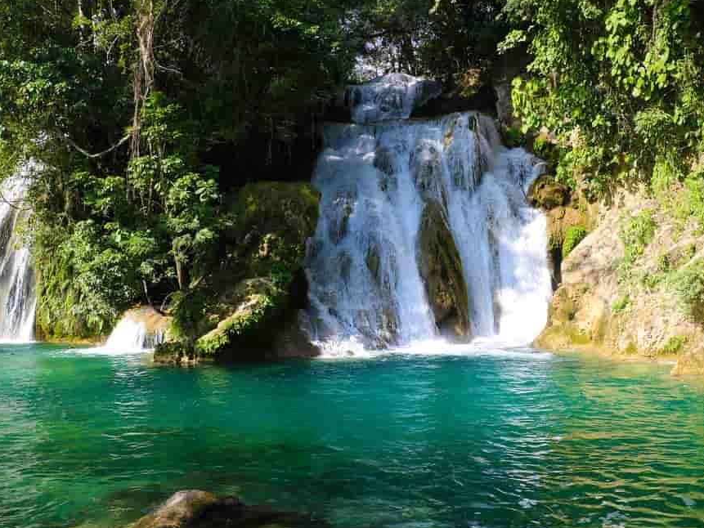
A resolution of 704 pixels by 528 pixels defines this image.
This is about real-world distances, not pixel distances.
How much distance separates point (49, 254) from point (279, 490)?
15822 mm

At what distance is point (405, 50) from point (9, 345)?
21517mm

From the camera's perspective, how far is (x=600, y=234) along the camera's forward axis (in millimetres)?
17017

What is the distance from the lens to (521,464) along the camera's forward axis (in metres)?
6.75

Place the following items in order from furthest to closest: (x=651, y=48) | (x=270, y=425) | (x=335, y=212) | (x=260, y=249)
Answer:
(x=335, y=212)
(x=260, y=249)
(x=651, y=48)
(x=270, y=425)

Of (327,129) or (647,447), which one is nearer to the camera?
(647,447)

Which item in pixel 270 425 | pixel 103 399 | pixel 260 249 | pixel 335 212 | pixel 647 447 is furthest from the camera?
pixel 335 212

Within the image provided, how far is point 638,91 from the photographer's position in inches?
504

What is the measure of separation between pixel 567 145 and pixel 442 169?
379cm

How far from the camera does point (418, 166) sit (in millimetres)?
21244

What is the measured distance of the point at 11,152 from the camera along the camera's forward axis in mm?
17932

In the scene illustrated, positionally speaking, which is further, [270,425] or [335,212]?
[335,212]

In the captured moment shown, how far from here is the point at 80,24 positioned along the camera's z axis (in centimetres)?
1963

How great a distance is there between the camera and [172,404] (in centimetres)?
1049

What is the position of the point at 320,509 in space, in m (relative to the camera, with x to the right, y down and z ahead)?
(-0.25, 1.96, 5.64)

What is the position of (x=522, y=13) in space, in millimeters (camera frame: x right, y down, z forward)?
(5214, -7682, 21427)

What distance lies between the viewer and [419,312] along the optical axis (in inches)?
720

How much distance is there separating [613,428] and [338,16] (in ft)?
68.1

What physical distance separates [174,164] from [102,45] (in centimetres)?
543

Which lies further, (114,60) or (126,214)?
(114,60)

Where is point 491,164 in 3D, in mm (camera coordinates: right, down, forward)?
(4229, -3021, 21308)

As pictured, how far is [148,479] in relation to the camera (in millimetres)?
6604

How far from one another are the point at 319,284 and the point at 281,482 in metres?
12.5
